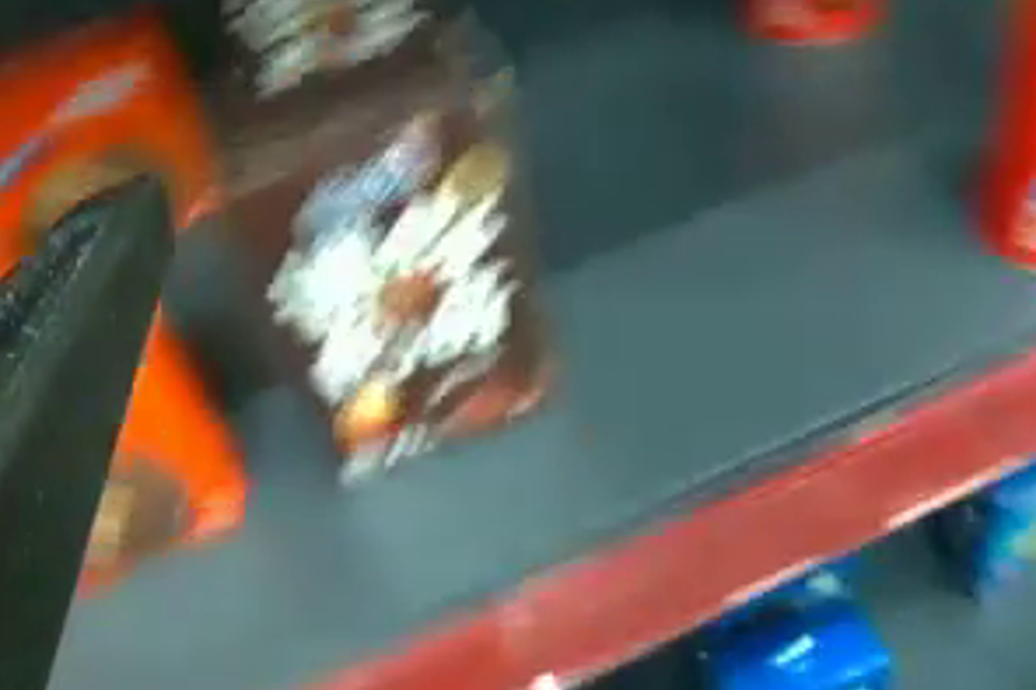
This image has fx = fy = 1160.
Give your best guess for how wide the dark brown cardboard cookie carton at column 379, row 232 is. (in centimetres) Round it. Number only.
9
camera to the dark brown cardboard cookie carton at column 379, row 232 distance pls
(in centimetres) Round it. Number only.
36
